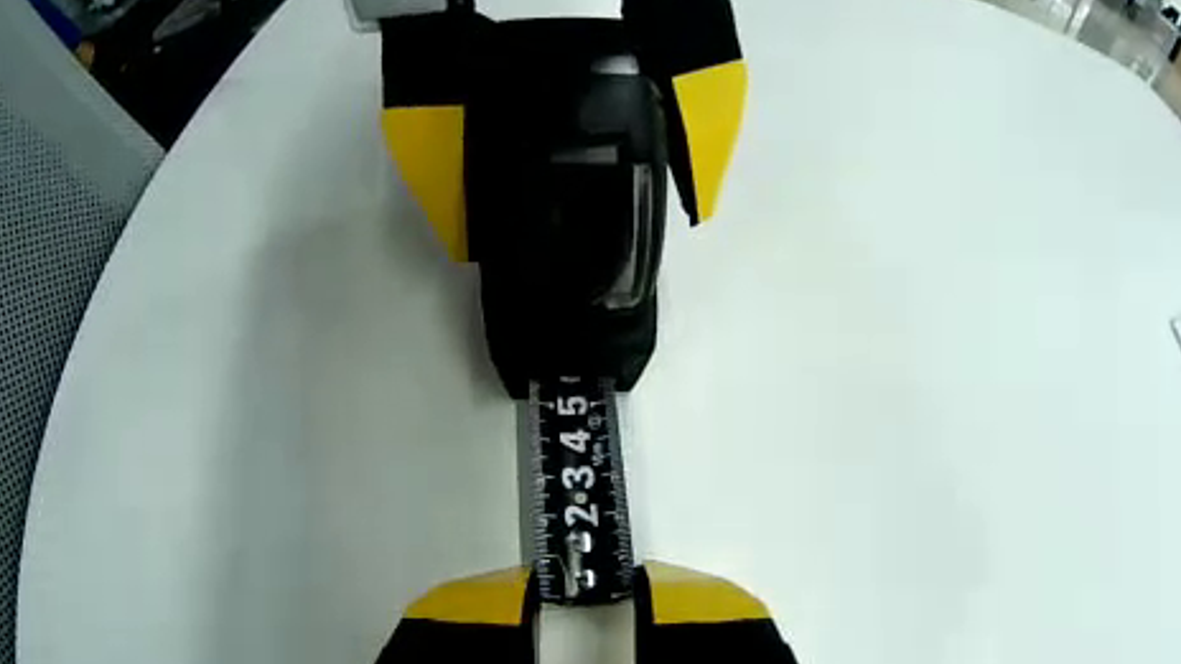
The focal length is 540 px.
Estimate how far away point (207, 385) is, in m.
0.16
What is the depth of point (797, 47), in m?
0.28
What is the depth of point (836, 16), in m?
0.32
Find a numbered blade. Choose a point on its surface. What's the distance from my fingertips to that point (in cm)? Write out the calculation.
Where the fingertips would meet: at (581, 565), depth ≈ 12.5 cm
Numbered blade: at (576, 456), depth ≈ 13.5 cm
Ahead = object depth - fingertip depth = 13.5 - 12.5 = 1.0 cm
Right of the fingertips ≈ -0.1 cm
Down from the fingertips ≈ -2.7 cm
Total distance = √(ahead² + right² + down²) = √(1.0² + (-0.1)² + (-2.7)²) = 2.9 cm
